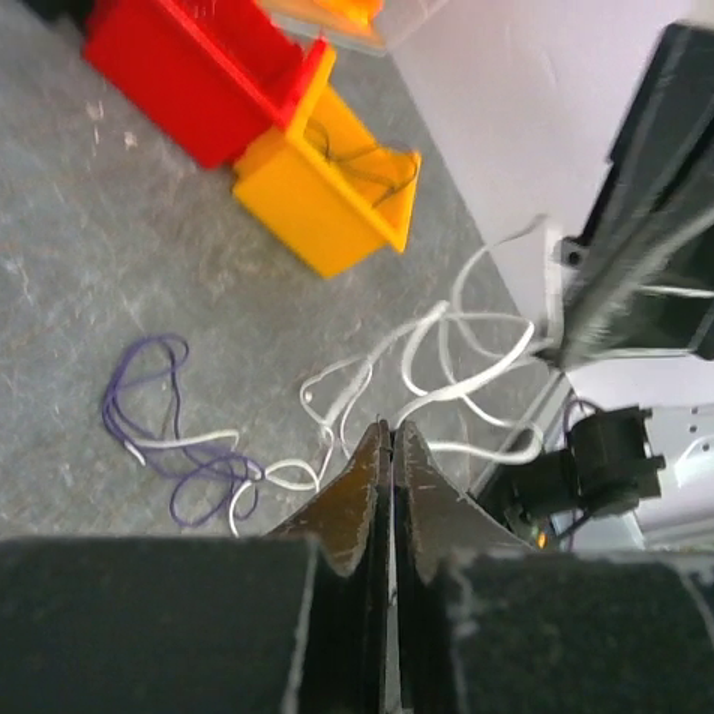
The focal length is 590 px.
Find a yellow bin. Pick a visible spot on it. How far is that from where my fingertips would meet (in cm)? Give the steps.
Where the fingertips would meet: at (391, 438), depth ≈ 14.9 cm
Yellow bin: at (333, 191), depth ≈ 41.2 cm
Ahead = object depth - fingertip depth = 41.2 - 14.9 = 26.3 cm
Right of the fingertips ≈ -4.5 cm
Down from the fingertips ≈ -13.9 cm
Total distance = √(ahead² + right² + down²) = √(26.3² + (-4.5)² + (-13.9)²) = 30.1 cm
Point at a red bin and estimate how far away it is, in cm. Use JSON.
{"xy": [206, 66], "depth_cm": 35.5}
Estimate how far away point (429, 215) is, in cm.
69.4
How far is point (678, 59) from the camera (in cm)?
19.1
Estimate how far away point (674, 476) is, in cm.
49.5
